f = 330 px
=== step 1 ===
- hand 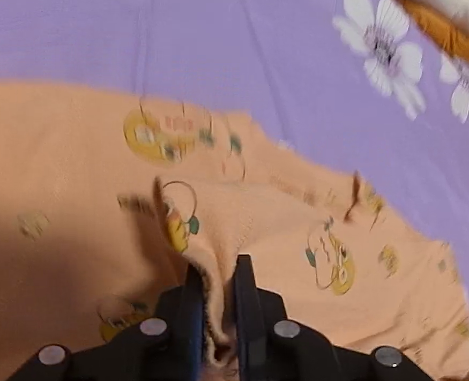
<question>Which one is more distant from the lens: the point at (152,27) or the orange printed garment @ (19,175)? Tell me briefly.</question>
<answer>The point at (152,27) is more distant.</answer>
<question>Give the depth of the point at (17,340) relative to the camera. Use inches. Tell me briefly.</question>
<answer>Looks like 3.5 inches.</answer>
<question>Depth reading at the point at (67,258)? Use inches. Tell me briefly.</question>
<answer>The camera is 4.6 inches from the point at (67,258).</answer>
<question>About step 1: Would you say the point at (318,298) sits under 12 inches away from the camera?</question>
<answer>Yep</answer>
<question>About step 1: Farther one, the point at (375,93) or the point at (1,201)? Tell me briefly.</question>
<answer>I'd go with the point at (375,93).</answer>
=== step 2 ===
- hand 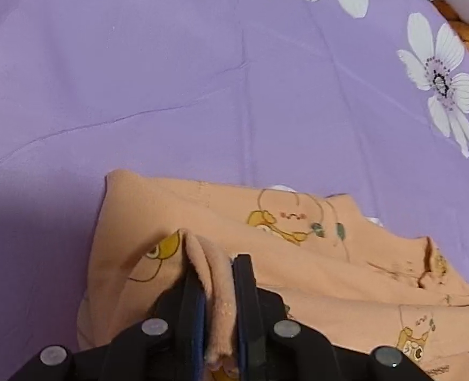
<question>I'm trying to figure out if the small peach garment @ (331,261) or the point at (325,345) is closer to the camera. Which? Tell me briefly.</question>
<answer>The point at (325,345), by the look of it.</answer>
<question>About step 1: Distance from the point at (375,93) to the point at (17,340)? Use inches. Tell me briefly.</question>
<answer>Best guess: 16.2 inches.</answer>
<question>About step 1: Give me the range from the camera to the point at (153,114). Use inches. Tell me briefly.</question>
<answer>6.6 inches, roughly.</answer>
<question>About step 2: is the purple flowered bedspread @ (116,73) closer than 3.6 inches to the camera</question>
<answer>Nope</answer>
